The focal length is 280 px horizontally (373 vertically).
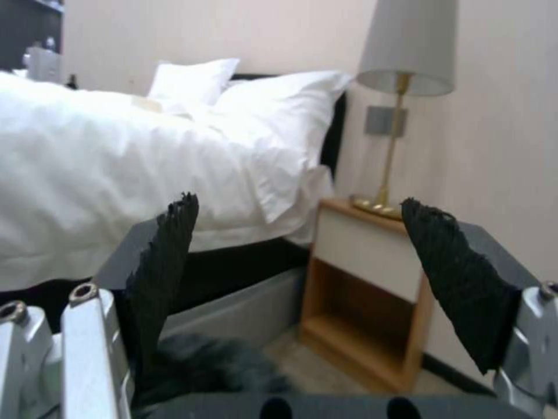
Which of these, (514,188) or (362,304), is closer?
(514,188)

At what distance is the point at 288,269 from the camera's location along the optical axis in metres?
1.121

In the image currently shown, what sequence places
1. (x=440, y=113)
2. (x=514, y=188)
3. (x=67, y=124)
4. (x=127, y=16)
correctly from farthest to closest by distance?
(x=127, y=16) > (x=440, y=113) > (x=514, y=188) > (x=67, y=124)

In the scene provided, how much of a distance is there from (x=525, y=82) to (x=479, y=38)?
19.8 cm

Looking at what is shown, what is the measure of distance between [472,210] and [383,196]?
0.340 meters

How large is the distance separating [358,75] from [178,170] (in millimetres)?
705

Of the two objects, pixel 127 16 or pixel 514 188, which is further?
pixel 127 16

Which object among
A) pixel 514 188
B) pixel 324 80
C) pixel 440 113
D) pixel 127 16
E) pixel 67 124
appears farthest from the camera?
pixel 127 16

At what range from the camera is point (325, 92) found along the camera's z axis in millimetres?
1280

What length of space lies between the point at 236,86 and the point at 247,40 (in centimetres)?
29.6

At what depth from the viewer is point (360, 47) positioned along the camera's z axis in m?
1.287

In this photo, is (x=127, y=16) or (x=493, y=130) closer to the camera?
(x=493, y=130)

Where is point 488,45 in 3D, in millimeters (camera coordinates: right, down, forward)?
(757, -450, 1022)

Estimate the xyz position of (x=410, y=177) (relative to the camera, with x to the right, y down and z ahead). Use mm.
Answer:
(546, -103, 1187)

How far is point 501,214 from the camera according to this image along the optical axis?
0.996m

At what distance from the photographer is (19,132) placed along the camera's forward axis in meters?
0.407

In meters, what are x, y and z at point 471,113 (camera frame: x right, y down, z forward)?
(0.719, -0.273, 1.056)

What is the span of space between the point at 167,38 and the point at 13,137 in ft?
6.829

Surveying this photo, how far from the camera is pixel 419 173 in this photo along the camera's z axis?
1167 mm

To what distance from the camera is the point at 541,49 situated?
93.7 cm

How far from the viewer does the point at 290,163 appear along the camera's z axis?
0.826 metres

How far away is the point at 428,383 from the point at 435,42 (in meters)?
0.890

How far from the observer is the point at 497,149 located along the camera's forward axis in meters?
1.006
